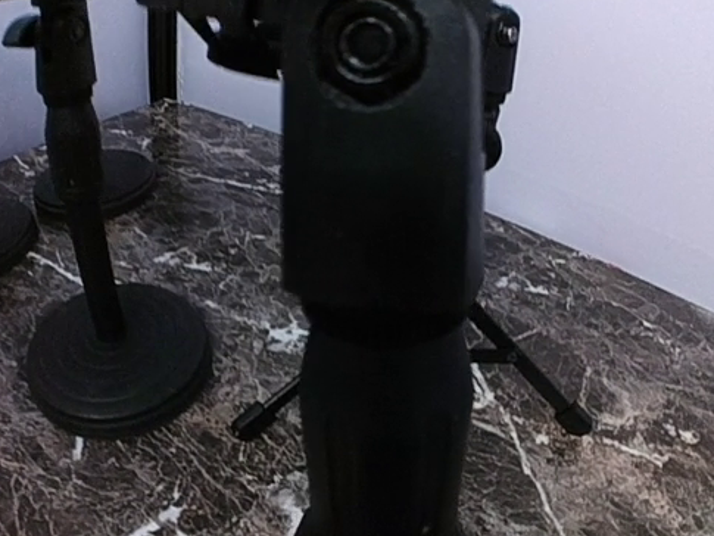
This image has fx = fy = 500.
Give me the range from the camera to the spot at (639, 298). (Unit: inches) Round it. ~15 inches
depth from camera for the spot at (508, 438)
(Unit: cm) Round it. ~26 centimeters
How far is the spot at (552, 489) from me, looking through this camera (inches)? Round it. ~9 inches
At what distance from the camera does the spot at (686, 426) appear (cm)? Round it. ~27 centimeters
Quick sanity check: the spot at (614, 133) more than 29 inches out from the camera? No
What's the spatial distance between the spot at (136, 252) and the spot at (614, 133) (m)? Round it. ~0.40 meters
